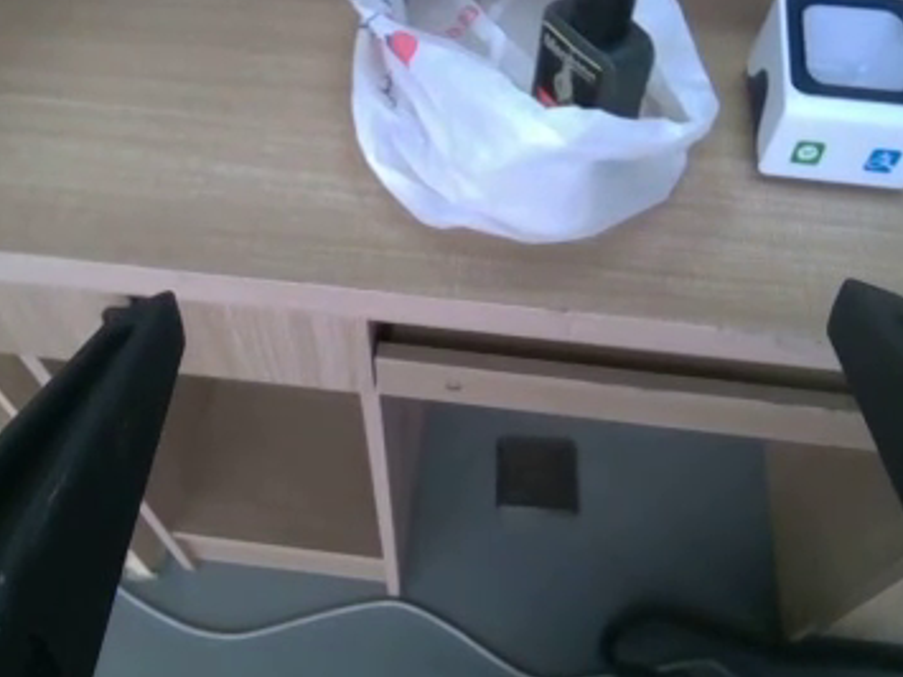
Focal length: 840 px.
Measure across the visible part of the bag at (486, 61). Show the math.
True size ≈ 21.4 cm
Endpoints: (354, 61), (700, 61)
Apparent size = 700 - 354 = 346 px
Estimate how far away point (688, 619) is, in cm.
108.4
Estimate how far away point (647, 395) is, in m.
0.568
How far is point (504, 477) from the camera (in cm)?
119.0
